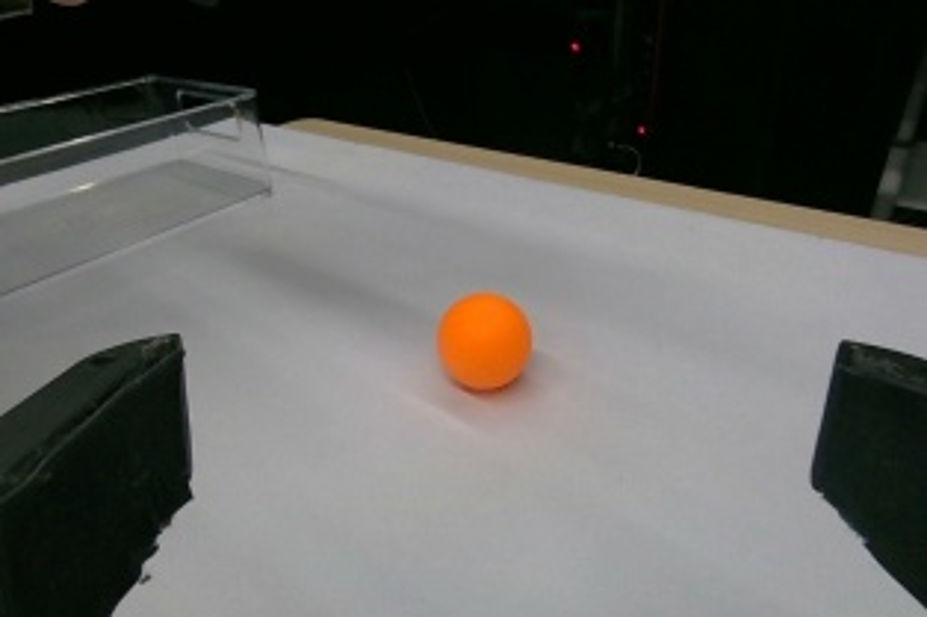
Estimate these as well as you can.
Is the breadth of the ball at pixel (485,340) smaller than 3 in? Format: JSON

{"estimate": true}

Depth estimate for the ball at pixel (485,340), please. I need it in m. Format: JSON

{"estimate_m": 0.253}

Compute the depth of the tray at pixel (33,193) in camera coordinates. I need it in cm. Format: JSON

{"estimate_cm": 37.1}

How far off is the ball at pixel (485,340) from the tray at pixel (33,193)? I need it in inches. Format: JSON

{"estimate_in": 11.4}

